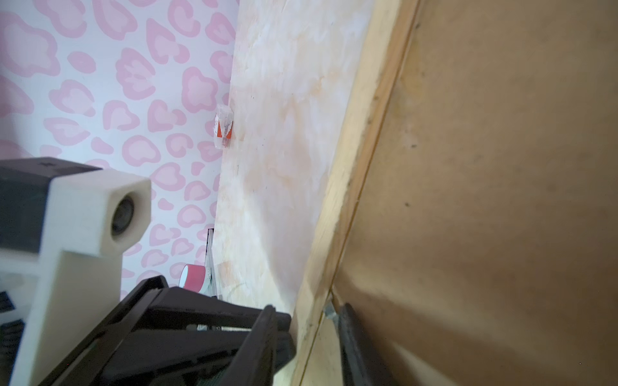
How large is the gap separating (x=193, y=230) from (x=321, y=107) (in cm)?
61.7

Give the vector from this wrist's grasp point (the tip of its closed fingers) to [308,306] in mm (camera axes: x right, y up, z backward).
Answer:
(2, -3, -15)

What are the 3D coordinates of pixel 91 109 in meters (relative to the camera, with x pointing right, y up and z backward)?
(-0.433, 0.158, -0.433)

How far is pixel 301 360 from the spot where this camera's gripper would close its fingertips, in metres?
0.041

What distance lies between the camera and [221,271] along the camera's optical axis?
44.2 centimetres

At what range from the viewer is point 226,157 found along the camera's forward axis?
1.449 feet

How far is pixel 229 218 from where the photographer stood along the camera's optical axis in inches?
15.47

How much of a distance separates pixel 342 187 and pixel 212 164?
560 mm

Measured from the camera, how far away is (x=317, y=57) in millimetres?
151

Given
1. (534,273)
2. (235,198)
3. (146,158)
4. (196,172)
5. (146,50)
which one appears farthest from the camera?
(196,172)

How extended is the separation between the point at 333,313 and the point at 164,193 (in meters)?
0.593

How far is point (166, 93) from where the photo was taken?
474 millimetres

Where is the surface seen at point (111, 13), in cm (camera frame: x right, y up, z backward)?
(-35.4, 30.6, -39.1)

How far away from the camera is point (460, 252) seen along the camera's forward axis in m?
0.061

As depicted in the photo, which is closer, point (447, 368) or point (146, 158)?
point (447, 368)

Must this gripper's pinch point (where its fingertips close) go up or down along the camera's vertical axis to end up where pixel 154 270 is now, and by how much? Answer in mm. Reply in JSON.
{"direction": "down", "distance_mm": 161}

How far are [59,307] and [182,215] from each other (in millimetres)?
573

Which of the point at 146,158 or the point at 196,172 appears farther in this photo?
the point at 196,172

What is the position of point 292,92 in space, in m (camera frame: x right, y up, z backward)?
(-0.013, 0.081, -0.185)

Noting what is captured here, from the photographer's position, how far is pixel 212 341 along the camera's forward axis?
104 millimetres

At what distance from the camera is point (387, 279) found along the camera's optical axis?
8.2 cm

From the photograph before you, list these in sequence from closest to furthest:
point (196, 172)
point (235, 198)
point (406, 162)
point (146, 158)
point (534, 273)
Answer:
point (534, 273)
point (406, 162)
point (235, 198)
point (146, 158)
point (196, 172)

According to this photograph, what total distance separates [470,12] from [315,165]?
101 millimetres

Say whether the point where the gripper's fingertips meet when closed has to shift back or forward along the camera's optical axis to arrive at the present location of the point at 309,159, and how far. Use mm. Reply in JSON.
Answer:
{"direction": "forward", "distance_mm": 60}

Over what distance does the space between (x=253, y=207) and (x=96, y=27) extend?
0.451 m

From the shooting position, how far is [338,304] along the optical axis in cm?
10.3
